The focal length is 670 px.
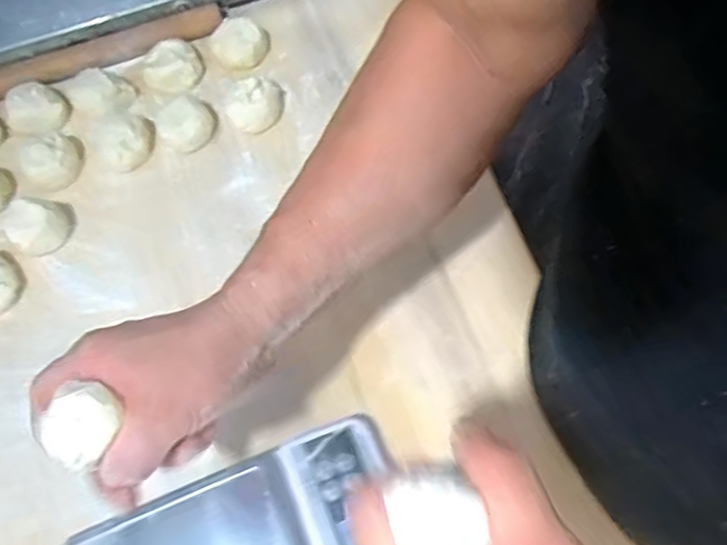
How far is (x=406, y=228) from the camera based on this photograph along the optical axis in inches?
14.76

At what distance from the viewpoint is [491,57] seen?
0.34 m

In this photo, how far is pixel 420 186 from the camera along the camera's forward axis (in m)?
0.37

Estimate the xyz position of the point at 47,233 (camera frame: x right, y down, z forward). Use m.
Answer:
(-0.269, -0.033, 0.572)

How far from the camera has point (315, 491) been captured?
44.9 centimetres

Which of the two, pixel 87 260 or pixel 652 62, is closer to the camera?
pixel 652 62

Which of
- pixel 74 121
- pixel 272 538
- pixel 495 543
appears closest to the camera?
pixel 495 543

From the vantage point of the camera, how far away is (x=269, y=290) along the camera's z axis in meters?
0.34

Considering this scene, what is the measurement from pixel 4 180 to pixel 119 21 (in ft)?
0.63

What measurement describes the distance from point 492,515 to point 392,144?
0.663 feet

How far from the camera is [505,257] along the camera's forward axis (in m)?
0.52

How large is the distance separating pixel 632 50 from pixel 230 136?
430 mm

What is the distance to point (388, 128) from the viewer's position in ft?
1.16

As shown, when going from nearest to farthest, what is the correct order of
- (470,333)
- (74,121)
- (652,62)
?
1. (652,62)
2. (470,333)
3. (74,121)

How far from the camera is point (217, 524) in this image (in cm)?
43.9

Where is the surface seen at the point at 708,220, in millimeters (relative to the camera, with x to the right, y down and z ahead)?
(127, -19, 247)

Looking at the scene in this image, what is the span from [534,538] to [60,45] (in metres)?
0.65

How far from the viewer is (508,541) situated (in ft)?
0.70

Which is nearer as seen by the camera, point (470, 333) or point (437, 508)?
point (437, 508)

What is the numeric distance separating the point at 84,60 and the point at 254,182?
8.93 inches

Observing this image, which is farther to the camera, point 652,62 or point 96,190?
point 96,190

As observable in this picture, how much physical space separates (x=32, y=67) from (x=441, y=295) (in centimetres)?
46.6

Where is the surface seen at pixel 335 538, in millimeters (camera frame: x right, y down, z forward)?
(-18, 172, 436)
